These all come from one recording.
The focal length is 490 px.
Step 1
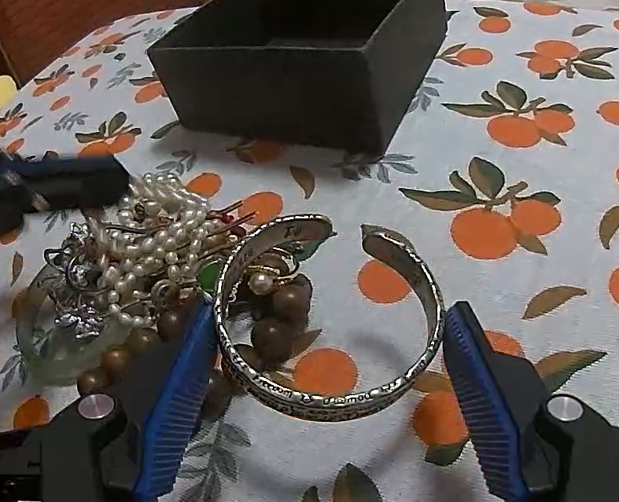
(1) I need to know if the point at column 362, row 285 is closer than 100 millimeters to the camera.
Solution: No
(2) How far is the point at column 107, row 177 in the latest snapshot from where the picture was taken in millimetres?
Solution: Roughly 174 millimeters
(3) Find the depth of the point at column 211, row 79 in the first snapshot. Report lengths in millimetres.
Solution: Roughly 229 millimeters
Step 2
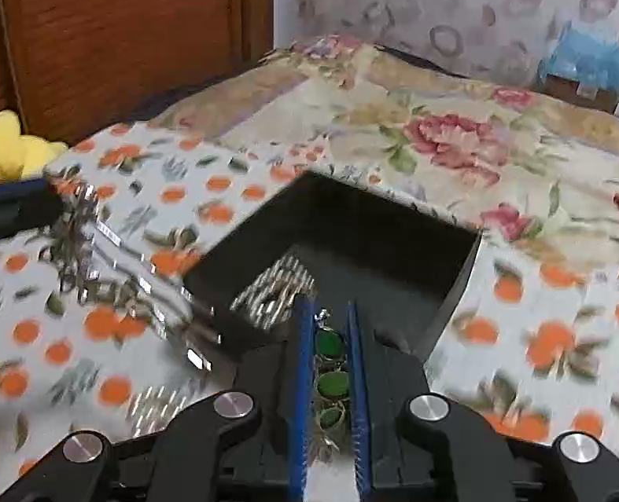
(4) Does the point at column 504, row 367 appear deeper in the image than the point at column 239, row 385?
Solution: Yes
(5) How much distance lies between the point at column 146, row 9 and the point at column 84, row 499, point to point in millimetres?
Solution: Roughly 1168 millimeters
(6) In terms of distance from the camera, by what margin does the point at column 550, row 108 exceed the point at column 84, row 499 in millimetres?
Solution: Roughly 1127 millimeters
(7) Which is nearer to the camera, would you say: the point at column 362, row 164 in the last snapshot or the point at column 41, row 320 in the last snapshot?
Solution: The point at column 41, row 320 in the last snapshot
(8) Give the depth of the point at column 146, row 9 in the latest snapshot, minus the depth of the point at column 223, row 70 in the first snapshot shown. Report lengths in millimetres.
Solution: 778 millimeters
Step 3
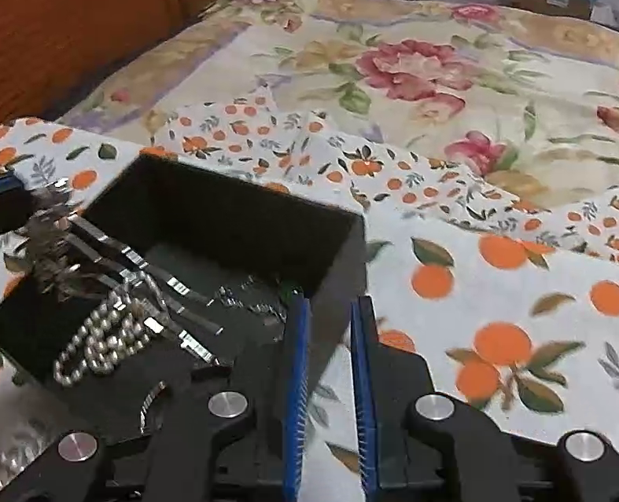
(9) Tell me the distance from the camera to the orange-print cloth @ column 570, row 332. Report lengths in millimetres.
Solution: Roughly 208 millimeters
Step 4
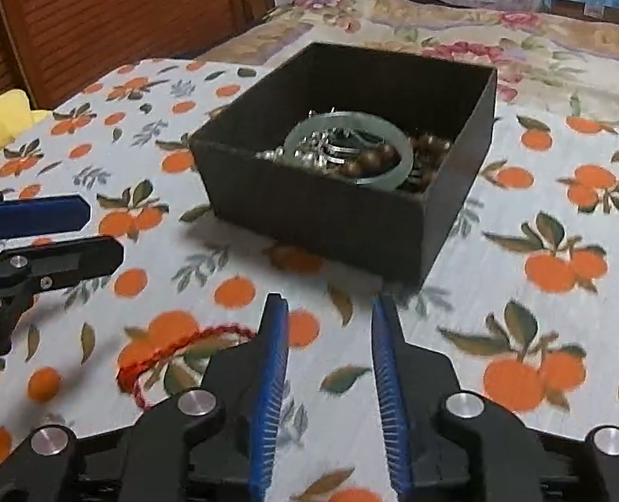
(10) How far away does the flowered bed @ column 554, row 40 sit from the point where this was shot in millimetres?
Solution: Roughly 1054 millimeters
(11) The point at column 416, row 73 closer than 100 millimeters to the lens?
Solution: No
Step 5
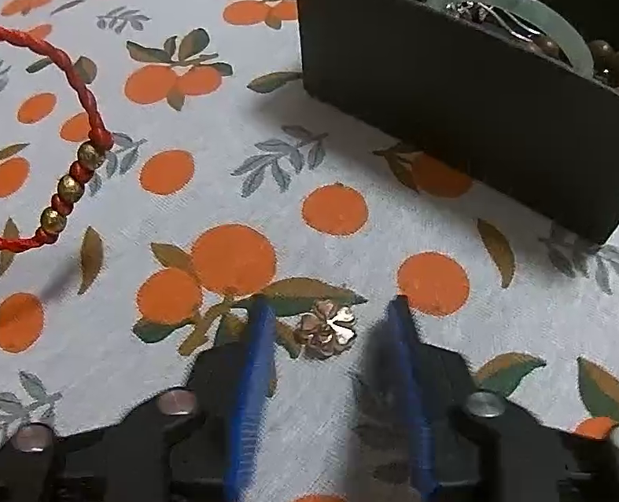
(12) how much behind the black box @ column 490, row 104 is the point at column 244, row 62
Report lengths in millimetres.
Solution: Roughly 68 millimeters
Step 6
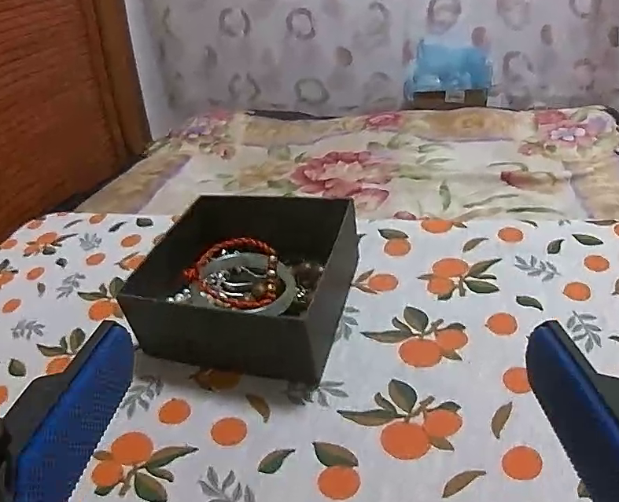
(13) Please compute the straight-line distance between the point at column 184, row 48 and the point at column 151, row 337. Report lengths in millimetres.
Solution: Roughly 2192 millimeters
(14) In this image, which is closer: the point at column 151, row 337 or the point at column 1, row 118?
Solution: The point at column 151, row 337
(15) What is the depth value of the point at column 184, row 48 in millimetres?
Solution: Roughly 2165 millimeters
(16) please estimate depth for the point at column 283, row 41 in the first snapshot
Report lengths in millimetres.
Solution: Roughly 324 millimeters
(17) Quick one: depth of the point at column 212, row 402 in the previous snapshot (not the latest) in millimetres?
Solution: Roughly 84 millimeters
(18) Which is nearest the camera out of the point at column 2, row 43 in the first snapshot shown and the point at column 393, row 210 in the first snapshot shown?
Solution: The point at column 393, row 210 in the first snapshot shown
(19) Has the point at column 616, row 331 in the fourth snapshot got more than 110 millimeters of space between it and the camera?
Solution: Yes
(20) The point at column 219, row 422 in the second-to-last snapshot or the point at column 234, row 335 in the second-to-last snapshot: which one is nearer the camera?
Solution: The point at column 219, row 422 in the second-to-last snapshot
